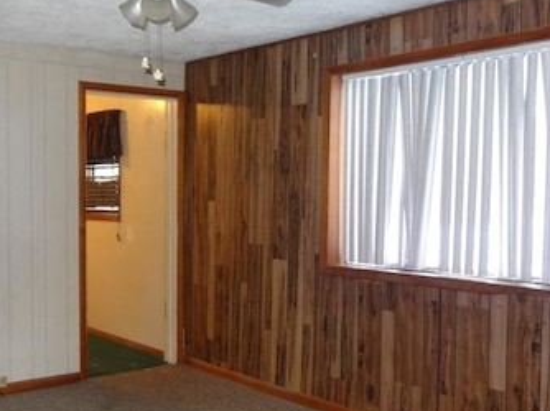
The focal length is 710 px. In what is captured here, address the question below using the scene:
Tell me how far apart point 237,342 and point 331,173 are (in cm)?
150

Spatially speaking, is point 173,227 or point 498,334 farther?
point 173,227

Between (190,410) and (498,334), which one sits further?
(190,410)

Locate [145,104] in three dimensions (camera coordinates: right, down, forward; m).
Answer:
(-1.09, -0.85, 5.93)

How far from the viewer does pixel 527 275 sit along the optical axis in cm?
360

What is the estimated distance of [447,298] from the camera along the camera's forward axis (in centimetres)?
383

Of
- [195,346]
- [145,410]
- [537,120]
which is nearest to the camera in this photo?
[537,120]

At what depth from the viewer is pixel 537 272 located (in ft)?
11.7

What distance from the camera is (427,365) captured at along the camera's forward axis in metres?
3.91

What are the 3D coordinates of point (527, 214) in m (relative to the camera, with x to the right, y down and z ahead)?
(1.23, 0.05, 3.60)

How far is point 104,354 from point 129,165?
1669 mm

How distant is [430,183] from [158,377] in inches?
99.0

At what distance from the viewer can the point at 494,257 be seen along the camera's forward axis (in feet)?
12.3

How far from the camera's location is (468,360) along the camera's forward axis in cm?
373

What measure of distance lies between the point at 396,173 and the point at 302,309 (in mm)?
1096

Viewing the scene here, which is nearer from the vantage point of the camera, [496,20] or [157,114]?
[496,20]

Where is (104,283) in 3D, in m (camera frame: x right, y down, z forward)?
(-1.63, 0.75, 6.62)

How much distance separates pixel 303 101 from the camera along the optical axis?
4605 millimetres

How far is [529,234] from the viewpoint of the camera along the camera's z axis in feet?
11.8

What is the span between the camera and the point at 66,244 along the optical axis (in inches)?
196

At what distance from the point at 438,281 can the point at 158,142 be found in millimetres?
2838

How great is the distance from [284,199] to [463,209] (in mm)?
1283

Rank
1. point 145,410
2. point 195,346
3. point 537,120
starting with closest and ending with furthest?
1. point 537,120
2. point 145,410
3. point 195,346
